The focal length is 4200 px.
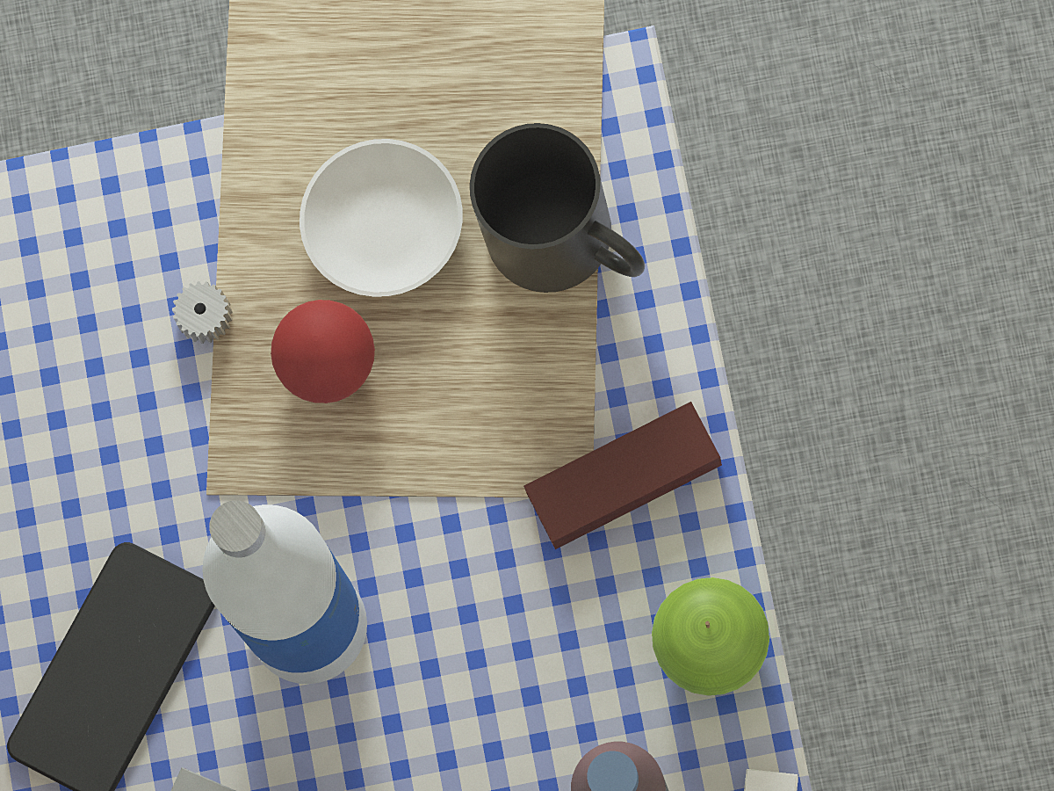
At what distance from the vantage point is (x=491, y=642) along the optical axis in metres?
2.68

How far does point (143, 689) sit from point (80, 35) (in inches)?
46.98

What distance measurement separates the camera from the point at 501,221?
8.988ft

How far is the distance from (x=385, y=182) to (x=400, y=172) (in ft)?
0.04

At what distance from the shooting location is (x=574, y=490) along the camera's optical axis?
2671 mm

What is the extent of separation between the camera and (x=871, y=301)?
362.7 centimetres

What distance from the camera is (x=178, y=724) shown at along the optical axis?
268.4 cm

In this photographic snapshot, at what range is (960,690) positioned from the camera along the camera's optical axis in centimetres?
353.8

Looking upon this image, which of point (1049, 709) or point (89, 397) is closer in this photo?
point (89, 397)

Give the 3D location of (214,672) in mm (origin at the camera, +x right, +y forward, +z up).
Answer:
(-200, 2690, -178)

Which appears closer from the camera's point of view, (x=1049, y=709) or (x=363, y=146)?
(x=363, y=146)

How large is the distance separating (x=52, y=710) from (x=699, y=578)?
424mm

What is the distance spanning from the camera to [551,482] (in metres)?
2.67

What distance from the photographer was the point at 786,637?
3562 mm

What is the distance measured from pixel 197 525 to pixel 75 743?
0.16m

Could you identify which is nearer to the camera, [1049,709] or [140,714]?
[140,714]

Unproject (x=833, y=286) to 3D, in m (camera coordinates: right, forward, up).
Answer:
(0.265, 3.633, 0.094)

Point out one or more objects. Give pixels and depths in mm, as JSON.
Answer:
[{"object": "mug", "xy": [545, 210], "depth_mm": 2739}, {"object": "gear", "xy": [198, 304], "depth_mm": 2730}]
